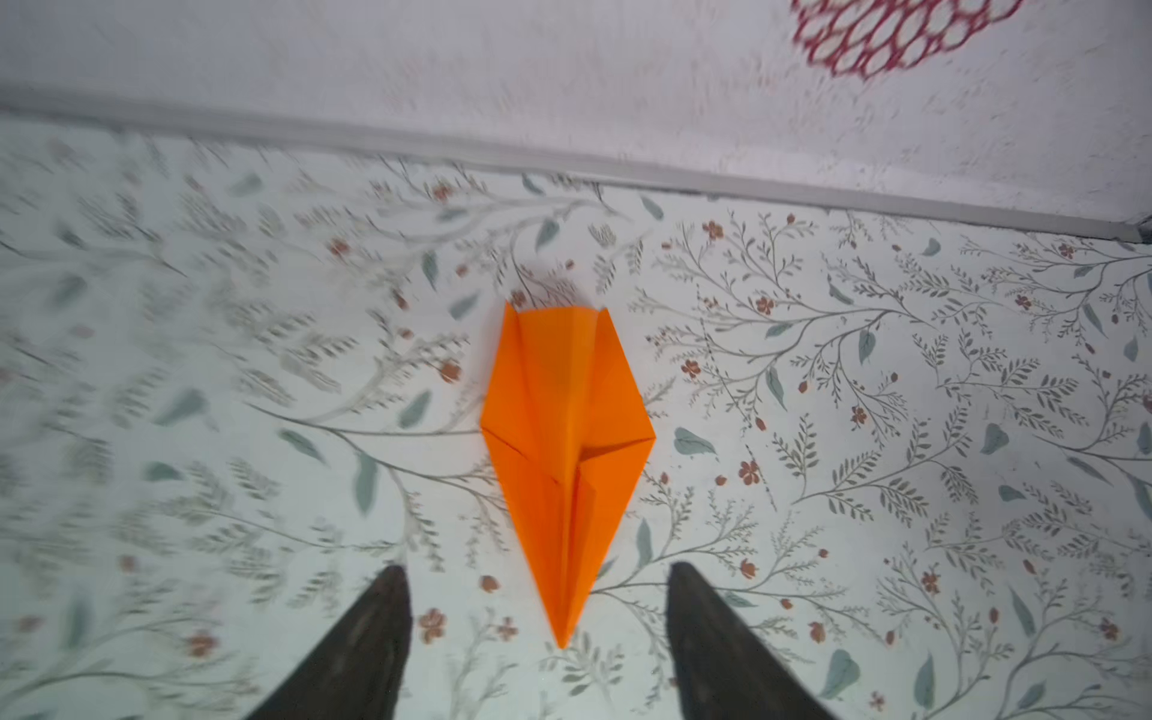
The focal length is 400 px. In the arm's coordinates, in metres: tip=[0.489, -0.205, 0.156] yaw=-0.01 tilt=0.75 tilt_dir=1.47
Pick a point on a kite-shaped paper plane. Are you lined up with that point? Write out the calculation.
Kite-shaped paper plane: pixel (566, 426)
Spot straight below the gripper: (515, 523)
Error right in the image ~ 0.030 m
Error up in the image ~ 0.054 m
Image right, in the arm's axes = (cos(yaw), sin(yaw)) = (cos(-0.01), sin(-0.01)) = (1.000, -0.010)
Image up, in the arm's axes = (-sin(yaw), cos(yaw)) = (0.010, 1.000)
Move = error right * image right + error up * image up = 0.030 * (1.000, -0.010) + 0.054 * (0.010, 1.000) = (0.031, 0.054) m
New position = tip + move = (0.489, -0.205) + (0.031, 0.054) = (0.520, -0.151) m
Length of the move = sqrt(0.031**2 + 0.054**2) = 0.062 m
Lined up (within 0.02 m)? 0.062 >= 0.02, so no
